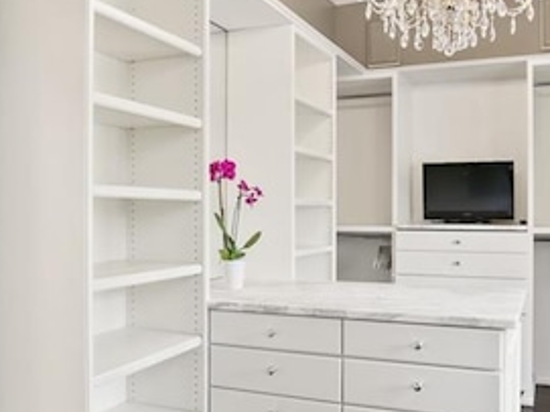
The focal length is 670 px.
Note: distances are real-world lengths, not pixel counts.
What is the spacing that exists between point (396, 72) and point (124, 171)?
9.02ft

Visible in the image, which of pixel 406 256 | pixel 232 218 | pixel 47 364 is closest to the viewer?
pixel 47 364

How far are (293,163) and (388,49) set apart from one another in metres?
2.06

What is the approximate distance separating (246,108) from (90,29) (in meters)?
1.72

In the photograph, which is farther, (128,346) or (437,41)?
(437,41)

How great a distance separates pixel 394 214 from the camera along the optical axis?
4.83m

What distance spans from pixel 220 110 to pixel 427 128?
2081 mm

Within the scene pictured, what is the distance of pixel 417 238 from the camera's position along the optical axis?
462cm

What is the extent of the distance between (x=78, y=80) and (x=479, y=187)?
3444mm

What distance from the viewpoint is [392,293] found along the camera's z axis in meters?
2.84

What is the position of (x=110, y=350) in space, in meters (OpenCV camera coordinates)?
(-0.56, 0.49, 2.26)

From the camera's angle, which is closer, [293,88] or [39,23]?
[39,23]

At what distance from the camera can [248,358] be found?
2.55 meters

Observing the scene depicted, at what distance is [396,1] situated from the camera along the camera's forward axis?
2812mm

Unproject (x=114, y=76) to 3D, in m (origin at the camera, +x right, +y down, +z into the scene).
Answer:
(-0.63, -0.51, 2.62)

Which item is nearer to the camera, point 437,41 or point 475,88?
point 437,41

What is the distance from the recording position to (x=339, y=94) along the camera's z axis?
5.25 metres

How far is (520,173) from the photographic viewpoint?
486 centimetres

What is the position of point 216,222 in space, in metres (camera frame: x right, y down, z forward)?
(-0.30, 0.08, 3.41)

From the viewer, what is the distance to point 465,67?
470 cm

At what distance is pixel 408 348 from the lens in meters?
2.34

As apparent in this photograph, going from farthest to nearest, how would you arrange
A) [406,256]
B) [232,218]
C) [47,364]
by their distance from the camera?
[406,256] > [232,218] > [47,364]

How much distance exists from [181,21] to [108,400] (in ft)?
4.86
